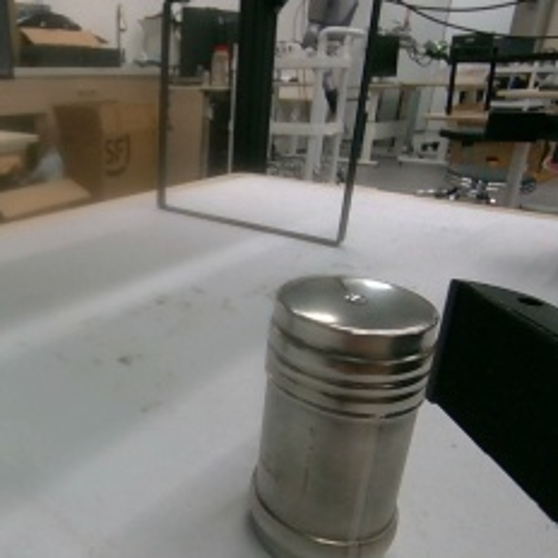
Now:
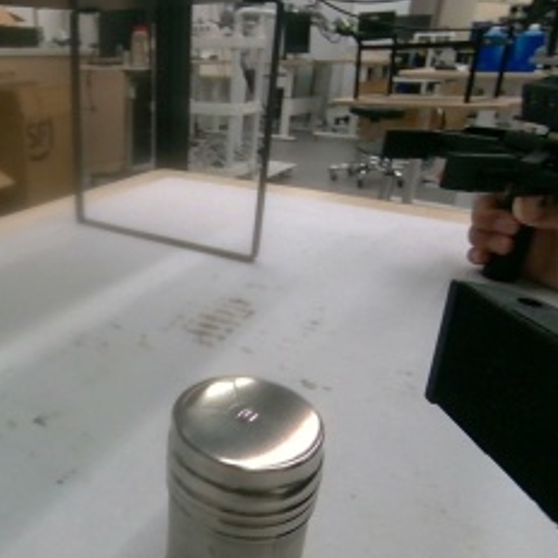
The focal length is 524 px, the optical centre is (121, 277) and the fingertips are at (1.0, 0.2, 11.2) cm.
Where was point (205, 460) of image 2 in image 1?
[313, 327]
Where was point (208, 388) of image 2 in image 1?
[313, 282]
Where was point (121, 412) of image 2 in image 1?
[205, 359]
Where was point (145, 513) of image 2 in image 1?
[230, 442]
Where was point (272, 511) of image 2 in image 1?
[383, 384]
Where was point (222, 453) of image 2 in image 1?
[331, 322]
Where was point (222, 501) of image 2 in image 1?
[329, 372]
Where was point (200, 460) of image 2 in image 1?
[308, 328]
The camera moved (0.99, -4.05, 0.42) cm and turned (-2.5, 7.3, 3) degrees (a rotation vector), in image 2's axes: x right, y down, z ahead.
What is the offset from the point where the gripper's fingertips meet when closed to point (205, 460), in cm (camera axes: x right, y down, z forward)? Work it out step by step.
In image 1: (313, 327)
Lens distortion: small
Without the rotation = (313, 327) rotated by (2.5, -7.3, -3) degrees = (242, 295)
Shift in y = 295 − 460 = -165 px
Pixels from centre = 295 − 277 = 18 px
Depth = (focal length × move down − pixels from centre × move ahead) / shift = (524 × (-4.05) − 18 × 0.42) / (-165) = (-2122.2 − 7.56) / (-165) = -2129.76 / (-165) = 12.9 cm
Right of the camera = (x − centre x) × depth / focal length = (205 − 121) × 12.9 / 524 = 2.1 cm
Down from the camera = (y − centre y) × depth / focal length = (460 − 277) × 12.9 / 524 = 4.5 cm
From the fingertips = (right, down, depth) − fingertips = (2.1, 4.5, 12.9) − (1.0, 0.2, 11.2) = (1.1, 4.3, 1.7) cm
If I closed now, would that point be between the fingertips? no
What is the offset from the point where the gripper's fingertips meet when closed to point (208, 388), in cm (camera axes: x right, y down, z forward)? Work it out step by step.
In image 1: (313, 282)
Lens distortion: small
Without the rotation = (313, 282) rotated by (2.5, -7.3, -3) degrees = (240, 251)
Shift in y = 251 − 388 = -137 px
Pixels from centre = 251 − 277 = -26 px
Depth = (focal length × move down − pixels from centre × move ahead) / shift = (524 × (-4.05) − (-26) × 0.42) / (-137) = (-2122.2 − (-10.92)) / (-137) = -2111.28 / (-137) = 15.4 cm
Right of the camera = (x − centre x) × depth / focal length = (208 − 121) × 15.4 / 524 = 2.6 cm
Down from the camera = (y − centre y) × depth / focal length = (388 − 277) × 15.4 / 524 = 3.3 cm
From the fingertips = (right, down, depth) − fingertips = (2.6, 3.3, 15.4) − (1.0, 0.2, 11.2) = (1.6, 3.1, 4.2) cm
If I closed now, would that point be between the fingertips? no
